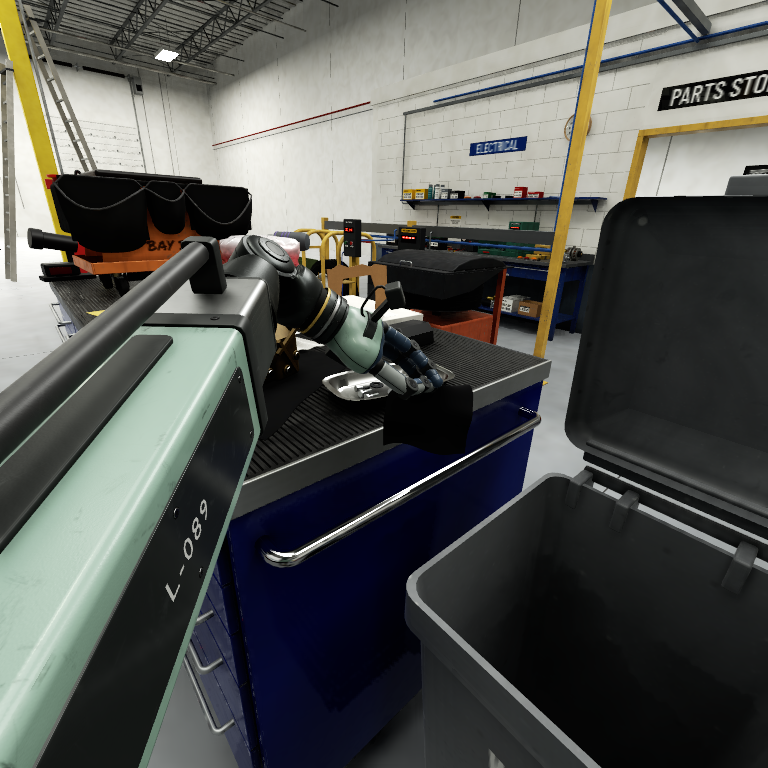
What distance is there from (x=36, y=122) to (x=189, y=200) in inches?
352.39

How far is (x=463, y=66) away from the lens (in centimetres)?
552.6

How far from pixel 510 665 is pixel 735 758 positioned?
41.6 centimetres

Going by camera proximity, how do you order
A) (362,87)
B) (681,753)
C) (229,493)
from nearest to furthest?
(229,493)
(681,753)
(362,87)

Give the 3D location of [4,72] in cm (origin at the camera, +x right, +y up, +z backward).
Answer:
(-653.9, 536.7, -693.1)

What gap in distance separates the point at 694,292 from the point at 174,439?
806mm

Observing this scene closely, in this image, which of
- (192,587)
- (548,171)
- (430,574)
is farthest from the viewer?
(548,171)

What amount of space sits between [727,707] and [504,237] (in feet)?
10.808

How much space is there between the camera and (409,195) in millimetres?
6522

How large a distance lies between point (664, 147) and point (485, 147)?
4599mm

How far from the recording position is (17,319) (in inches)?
200.47

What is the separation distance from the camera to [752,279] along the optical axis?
0.611m

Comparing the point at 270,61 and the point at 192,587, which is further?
the point at 270,61

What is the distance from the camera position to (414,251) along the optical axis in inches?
133.79

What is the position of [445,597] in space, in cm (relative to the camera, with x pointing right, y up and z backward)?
(10.2, -35.3, -66.5)

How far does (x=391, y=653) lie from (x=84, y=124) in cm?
2574.8

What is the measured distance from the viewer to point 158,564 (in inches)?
5.60

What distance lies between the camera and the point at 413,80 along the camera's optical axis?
618.5cm

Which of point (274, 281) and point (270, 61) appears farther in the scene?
point (270, 61)

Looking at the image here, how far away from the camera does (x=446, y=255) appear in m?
3.134

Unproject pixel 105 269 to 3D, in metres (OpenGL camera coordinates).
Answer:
(-0.981, 0.403, -1.417)

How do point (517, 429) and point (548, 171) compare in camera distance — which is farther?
point (548, 171)

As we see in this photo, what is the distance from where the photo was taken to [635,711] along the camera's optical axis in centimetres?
83.7
